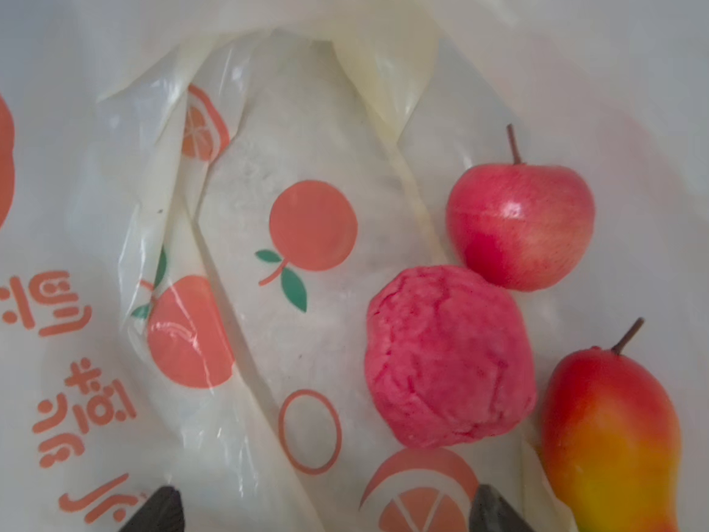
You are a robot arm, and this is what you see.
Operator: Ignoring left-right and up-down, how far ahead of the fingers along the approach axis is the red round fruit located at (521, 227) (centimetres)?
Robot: Roughly 11.9 cm.
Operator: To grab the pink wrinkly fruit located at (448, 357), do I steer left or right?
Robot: Should be right.
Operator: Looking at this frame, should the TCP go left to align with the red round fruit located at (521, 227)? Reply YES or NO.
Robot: NO
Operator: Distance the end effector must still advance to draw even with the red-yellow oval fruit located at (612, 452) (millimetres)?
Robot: 68 mm forward.
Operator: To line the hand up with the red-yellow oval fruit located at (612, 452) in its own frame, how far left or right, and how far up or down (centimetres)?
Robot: It's 12.9 cm to the right and 6.3 cm down.
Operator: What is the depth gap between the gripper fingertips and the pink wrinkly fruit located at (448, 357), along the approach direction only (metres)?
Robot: It's 0.055 m.
